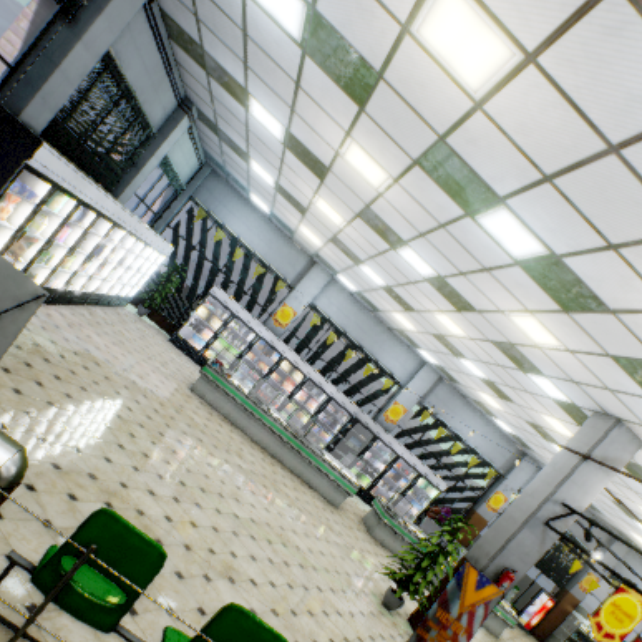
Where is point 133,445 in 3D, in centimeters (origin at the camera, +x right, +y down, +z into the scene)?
(-252, 169, 686)

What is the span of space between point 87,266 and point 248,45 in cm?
558

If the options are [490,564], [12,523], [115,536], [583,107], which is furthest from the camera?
[490,564]

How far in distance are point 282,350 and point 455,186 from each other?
1108 cm

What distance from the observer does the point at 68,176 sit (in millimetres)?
7149

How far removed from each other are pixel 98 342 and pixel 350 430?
9946mm

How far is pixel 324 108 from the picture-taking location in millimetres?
7388

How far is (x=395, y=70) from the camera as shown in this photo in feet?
17.9

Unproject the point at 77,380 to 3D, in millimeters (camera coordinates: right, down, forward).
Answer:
(-3511, 887, 7454)

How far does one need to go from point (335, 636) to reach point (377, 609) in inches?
95.0

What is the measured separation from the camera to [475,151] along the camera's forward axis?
18.2 ft

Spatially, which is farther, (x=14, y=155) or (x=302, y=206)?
(x=302, y=206)

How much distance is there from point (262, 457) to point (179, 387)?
2.49 meters

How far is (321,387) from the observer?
17052 millimetres

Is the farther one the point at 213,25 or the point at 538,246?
the point at 213,25

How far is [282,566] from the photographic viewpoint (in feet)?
22.7

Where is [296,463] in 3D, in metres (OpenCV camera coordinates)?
(-0.64, 3.62, 12.91)

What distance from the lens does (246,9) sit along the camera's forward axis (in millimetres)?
6725

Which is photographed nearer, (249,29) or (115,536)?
(115,536)

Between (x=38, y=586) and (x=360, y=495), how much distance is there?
15670 millimetres

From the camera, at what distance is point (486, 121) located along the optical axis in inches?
198

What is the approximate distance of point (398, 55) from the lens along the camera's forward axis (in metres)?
5.21

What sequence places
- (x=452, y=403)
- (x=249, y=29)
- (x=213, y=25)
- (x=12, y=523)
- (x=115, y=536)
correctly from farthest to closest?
1. (x=452, y=403)
2. (x=213, y=25)
3. (x=249, y=29)
4. (x=12, y=523)
5. (x=115, y=536)
